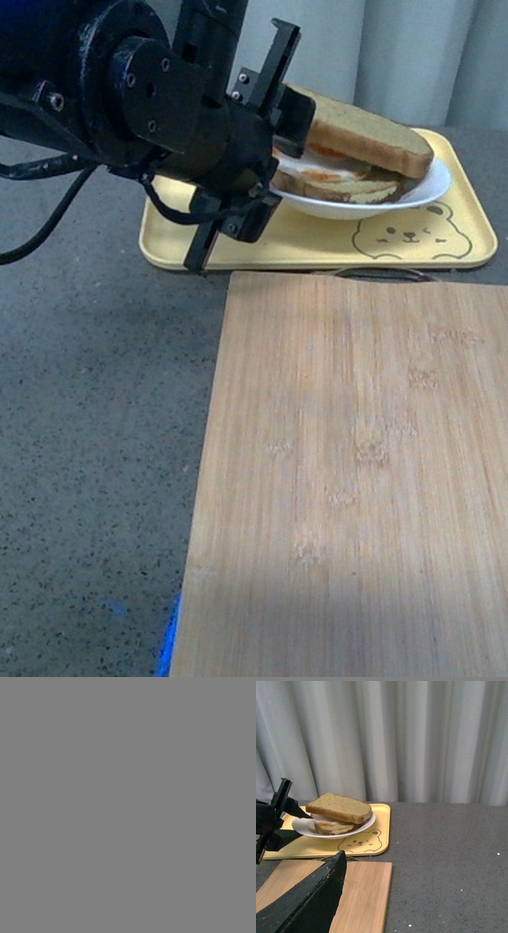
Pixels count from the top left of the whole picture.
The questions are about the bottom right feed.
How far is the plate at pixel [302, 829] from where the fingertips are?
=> Something like 44.9 centimetres.
